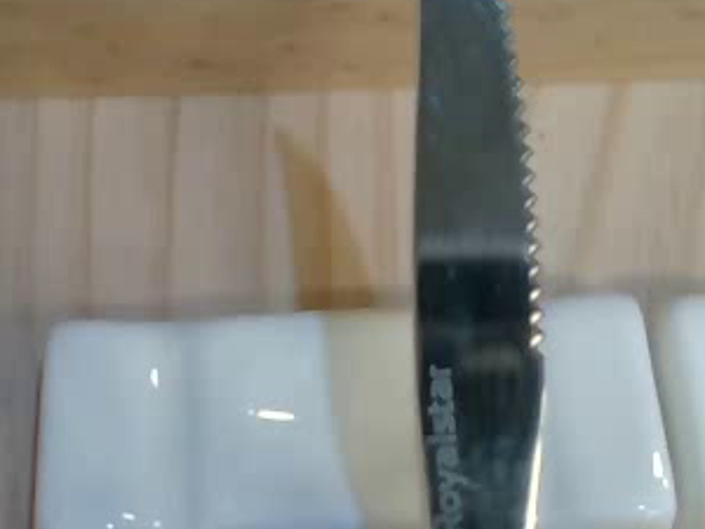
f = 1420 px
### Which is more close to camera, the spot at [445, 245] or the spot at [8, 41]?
the spot at [445, 245]

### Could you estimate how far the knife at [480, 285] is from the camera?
6.7 in

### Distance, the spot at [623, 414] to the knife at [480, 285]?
3.1 in

